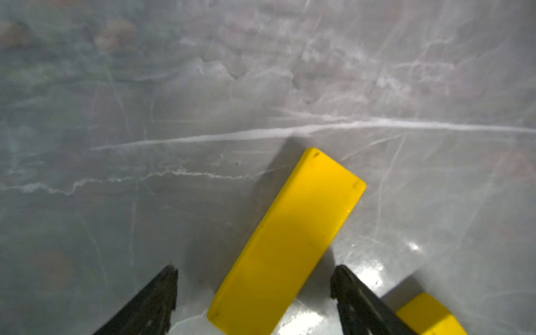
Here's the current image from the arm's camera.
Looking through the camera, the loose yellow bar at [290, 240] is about 87 mm away.
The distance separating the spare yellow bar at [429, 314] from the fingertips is 82 mm.
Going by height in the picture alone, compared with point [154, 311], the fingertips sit higher.
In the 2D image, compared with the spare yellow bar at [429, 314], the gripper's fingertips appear higher.
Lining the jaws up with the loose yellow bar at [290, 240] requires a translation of 14 mm to the right and 20 mm up.
